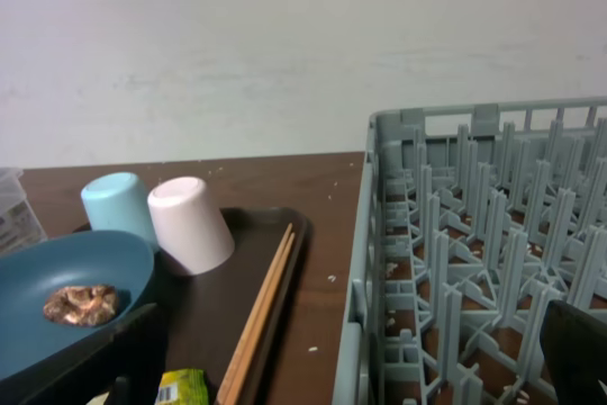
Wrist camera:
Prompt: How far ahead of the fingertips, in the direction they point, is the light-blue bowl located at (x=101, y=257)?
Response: roughly 9.4 in

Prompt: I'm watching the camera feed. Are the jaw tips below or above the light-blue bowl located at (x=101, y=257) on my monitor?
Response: below

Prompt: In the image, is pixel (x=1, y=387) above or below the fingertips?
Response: below

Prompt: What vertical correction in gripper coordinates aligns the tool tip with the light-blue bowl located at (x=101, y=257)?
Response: 5.3 in down

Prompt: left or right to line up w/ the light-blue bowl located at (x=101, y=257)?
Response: left

